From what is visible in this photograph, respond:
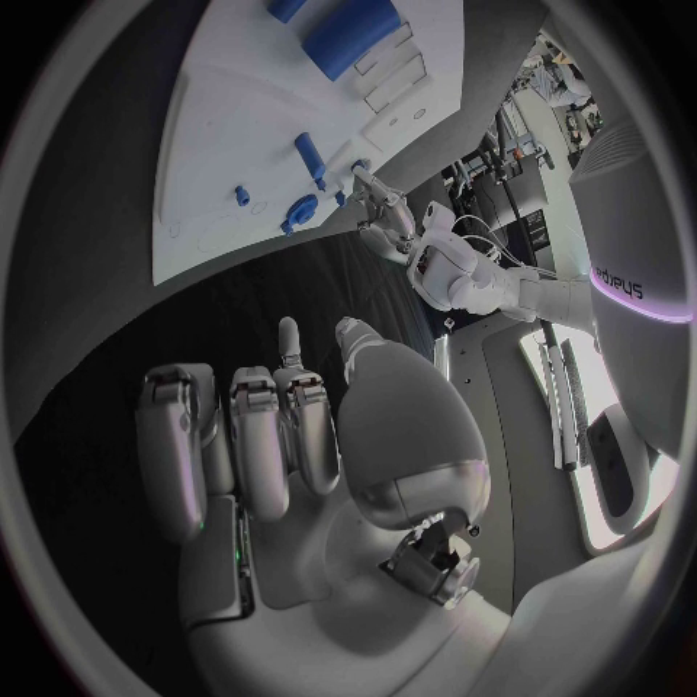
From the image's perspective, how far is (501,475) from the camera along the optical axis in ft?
3.442

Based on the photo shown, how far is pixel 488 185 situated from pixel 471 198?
0.919m

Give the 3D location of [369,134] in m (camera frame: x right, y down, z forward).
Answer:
(0.034, -0.226, 0.197)

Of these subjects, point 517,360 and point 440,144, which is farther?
point 517,360

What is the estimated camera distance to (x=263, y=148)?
0.126 meters

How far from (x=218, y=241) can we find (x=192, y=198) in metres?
0.114

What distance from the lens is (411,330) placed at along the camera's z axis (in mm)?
2241

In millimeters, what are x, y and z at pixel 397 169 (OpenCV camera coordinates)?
(132, -356, 397)

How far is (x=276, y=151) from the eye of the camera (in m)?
0.139

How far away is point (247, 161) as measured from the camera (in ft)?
0.417

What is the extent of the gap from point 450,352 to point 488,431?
1291 millimetres

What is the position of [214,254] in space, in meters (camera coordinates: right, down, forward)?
(-0.190, -0.109, 0.235)

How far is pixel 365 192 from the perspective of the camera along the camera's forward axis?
28.6 centimetres

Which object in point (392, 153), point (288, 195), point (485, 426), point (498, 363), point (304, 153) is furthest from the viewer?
point (498, 363)

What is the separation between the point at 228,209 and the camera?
179mm

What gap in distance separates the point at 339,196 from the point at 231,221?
0.219 metres

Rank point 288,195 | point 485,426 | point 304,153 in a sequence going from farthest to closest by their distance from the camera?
point 485,426
point 288,195
point 304,153

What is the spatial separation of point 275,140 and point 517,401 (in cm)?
212.1

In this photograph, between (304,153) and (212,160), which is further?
(304,153)

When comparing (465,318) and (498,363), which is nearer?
(498,363)

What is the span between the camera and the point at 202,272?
25.9 centimetres

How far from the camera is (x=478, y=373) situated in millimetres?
1890

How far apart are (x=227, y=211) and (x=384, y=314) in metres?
1.472
